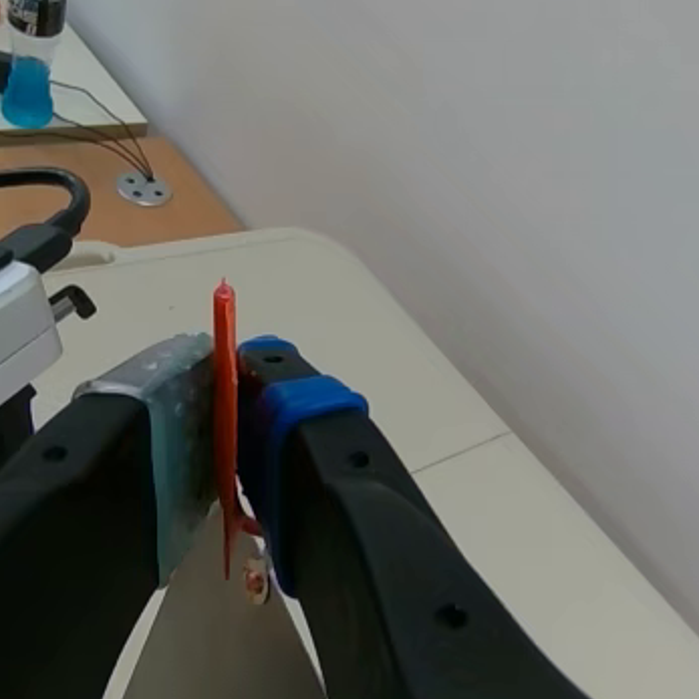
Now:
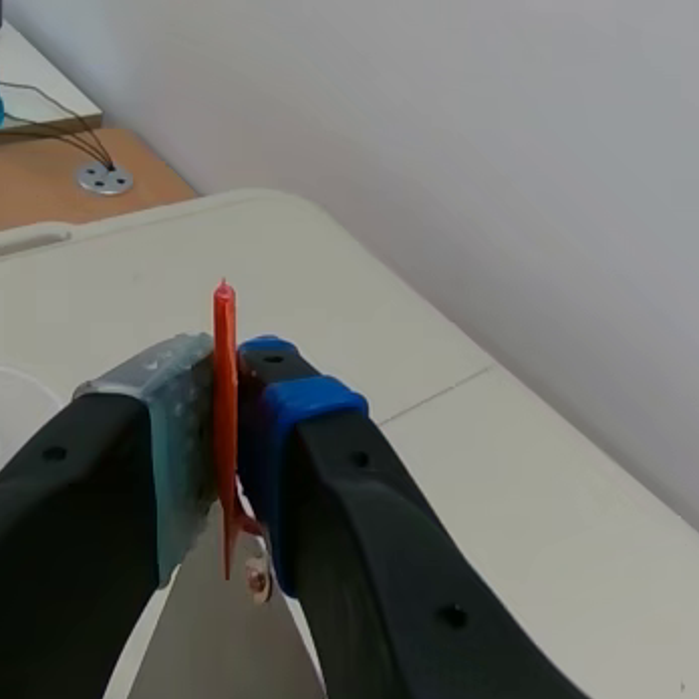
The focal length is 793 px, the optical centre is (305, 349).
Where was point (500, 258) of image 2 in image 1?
[523, 323]
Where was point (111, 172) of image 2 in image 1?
[150, 183]
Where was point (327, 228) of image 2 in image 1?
[360, 276]
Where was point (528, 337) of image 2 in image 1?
[541, 402]
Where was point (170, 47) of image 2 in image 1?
[223, 69]
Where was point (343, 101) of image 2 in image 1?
[387, 149]
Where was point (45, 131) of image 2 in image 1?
[90, 135]
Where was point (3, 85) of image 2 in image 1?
[55, 85]
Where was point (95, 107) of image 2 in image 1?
[141, 116]
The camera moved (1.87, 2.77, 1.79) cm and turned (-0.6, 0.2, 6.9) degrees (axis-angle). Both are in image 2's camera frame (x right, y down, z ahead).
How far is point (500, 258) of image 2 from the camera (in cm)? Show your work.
Same point in image 1: (523, 323)
Lens distortion: small
Corrected for the turn = (523, 323) rotated by (0.6, -0.2, -6.9) degrees = (515, 289)
Disparity in y = 289 − 258 = 31 px
Pixels from centre = 289 − 349 = -60 px
Depth = (focal length × move down − pixels from centre × move ahead) / disparity = (793 × 2.77 − (-60) × 1.79) / 31 = (2196.61 − (-107.4)) / 31 = 2304.01 / 31 = 74.3 cm
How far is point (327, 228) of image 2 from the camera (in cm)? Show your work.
Same point in image 1: (360, 276)
Lens distortion: small
Corrected for the turn = (360, 276) rotated by (0.6, -0.2, -6.9) degrees = (348, 262)
Disparity in y = 262 − 228 = 34 px
Pixels from centre = 262 − 349 = -87 px
Depth = (focal length × move down − pixels from centre × move ahead) / disparity = (793 × 2.77 − (-87) × 1.79) / 34 = (2196.61 − (-155.73)) / 34 = 2352.34 / 34 = 69.2 cm
